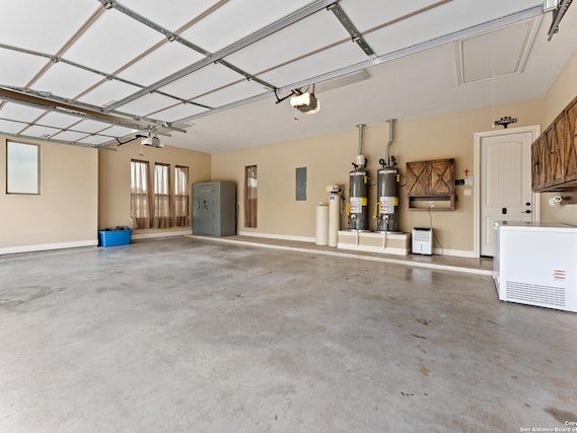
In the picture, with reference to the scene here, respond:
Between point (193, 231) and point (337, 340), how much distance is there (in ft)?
28.1

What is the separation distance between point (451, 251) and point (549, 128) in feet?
10.2

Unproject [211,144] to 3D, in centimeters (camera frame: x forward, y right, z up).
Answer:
(913, -254, 236)

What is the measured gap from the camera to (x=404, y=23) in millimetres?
2522

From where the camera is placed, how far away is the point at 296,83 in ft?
12.3

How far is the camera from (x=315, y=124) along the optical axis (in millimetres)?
6906

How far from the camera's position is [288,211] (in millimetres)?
8783

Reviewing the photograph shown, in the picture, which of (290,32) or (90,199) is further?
(90,199)

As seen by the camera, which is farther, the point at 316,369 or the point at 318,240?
the point at 318,240

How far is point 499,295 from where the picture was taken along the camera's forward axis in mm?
3605

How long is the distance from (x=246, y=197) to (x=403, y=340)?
791cm

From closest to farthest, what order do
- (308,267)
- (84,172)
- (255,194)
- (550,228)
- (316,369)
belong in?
(316,369) < (550,228) < (308,267) < (84,172) < (255,194)

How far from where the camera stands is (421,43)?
2.83 meters

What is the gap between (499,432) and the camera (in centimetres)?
151

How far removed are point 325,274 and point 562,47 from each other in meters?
4.38

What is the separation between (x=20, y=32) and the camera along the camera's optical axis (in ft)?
8.22

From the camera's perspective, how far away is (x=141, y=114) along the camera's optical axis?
4882mm

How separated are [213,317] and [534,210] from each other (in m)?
5.99

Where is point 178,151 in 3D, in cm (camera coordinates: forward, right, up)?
(964, -381, 225)

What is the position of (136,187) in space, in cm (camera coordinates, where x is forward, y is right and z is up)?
(863, -476, 92)

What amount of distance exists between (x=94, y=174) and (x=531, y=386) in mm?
9281

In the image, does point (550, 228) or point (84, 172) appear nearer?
point (550, 228)

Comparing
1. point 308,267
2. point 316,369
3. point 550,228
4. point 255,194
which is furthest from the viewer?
point 255,194
